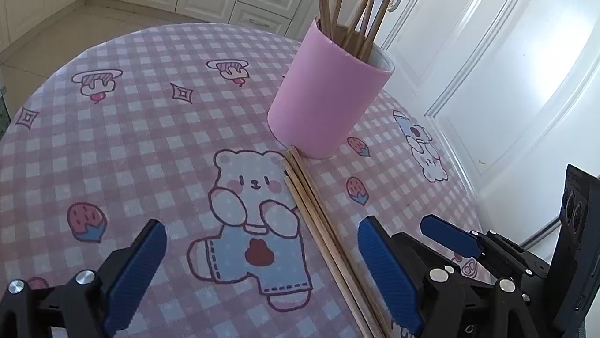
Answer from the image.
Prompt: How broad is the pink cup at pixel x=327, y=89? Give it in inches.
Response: 3.0 inches

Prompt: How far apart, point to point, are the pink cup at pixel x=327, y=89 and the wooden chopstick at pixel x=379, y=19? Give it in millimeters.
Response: 99 millimeters

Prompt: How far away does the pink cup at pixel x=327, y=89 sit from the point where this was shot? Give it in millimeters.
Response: 205 millimeters

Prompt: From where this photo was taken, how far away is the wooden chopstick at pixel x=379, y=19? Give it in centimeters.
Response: 22.2 centimeters

